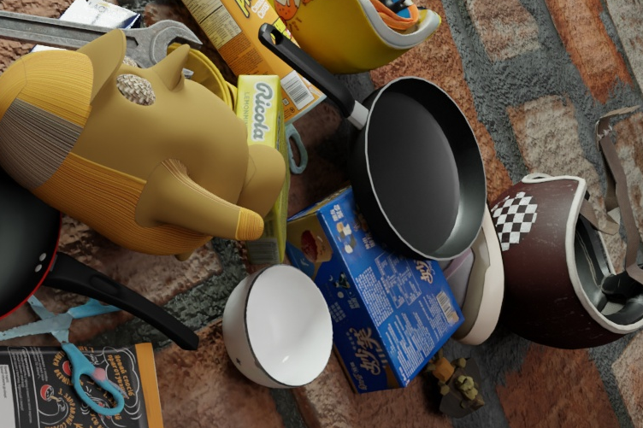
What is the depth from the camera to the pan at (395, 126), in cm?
82.5
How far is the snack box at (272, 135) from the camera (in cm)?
74.0
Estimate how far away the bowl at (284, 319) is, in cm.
73.9
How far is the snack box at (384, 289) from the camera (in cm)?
86.5
